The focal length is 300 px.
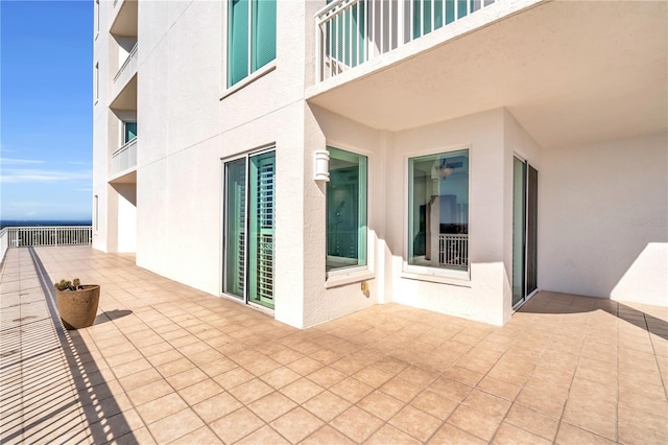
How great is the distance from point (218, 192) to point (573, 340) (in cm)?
598

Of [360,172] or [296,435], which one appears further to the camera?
[360,172]

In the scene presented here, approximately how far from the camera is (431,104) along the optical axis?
4.27 metres

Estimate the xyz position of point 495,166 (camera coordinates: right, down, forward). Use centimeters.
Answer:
(233, -81, 433)

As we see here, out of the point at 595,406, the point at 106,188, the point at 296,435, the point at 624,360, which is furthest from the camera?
the point at 106,188

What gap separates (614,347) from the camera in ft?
11.7

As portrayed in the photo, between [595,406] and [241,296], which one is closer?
[595,406]

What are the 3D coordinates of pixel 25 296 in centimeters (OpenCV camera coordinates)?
(-607, 145, 591)

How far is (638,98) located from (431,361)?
175 inches

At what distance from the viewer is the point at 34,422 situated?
84.1 inches

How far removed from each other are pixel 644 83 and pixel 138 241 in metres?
11.9

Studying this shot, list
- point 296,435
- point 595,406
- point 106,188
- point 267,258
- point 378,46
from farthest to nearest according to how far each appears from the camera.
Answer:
1. point 106,188
2. point 378,46
3. point 267,258
4. point 595,406
5. point 296,435

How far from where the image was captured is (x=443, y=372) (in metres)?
2.95

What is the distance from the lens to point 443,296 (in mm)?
4824

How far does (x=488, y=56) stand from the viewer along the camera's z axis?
3051mm

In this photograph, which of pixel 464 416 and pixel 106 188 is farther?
pixel 106 188

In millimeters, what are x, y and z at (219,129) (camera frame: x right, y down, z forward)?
(-2196, -1795, 5766)

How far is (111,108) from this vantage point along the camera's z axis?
42.7 feet

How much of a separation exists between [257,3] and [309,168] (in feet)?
10.9

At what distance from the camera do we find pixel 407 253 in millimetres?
5375

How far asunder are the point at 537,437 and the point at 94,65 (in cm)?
2128

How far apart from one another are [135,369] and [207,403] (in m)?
1.12

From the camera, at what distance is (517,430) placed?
2107mm
